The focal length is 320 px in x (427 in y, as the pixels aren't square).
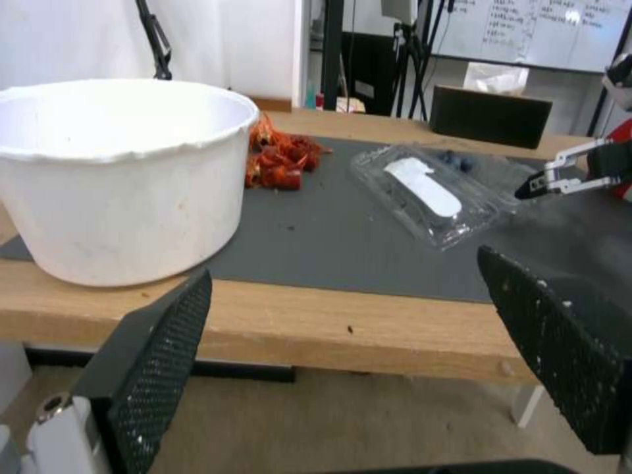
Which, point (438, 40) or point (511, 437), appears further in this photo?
point (438, 40)

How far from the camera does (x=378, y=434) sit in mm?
1059

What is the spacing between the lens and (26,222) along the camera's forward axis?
22.3 centimetres

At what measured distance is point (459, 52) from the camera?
247.5cm

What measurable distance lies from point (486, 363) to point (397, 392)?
103.1 cm

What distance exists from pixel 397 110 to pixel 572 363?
2734 mm

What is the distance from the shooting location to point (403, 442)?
1.044m

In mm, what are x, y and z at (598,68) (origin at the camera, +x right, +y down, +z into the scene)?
(2296, -1046, 2580)

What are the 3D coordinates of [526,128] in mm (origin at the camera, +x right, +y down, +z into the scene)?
(458, -181, 690)

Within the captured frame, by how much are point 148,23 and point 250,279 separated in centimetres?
57.9

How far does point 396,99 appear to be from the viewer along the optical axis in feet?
8.834

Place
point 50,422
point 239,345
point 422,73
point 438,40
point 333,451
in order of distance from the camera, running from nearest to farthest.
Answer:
1. point 50,422
2. point 239,345
3. point 333,451
4. point 422,73
5. point 438,40

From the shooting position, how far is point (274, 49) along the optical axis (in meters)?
0.745

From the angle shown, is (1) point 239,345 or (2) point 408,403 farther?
(2) point 408,403

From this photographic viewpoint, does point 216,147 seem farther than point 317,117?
No

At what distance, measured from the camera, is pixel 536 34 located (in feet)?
8.037

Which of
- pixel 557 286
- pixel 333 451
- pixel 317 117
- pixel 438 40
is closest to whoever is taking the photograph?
pixel 557 286

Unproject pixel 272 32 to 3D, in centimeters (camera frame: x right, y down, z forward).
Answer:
(-10.0, -35.6, 73.2)

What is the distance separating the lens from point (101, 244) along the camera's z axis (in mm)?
228

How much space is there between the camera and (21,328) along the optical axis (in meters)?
0.235

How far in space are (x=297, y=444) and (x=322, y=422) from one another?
10.3cm

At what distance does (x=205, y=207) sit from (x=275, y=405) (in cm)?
95.8
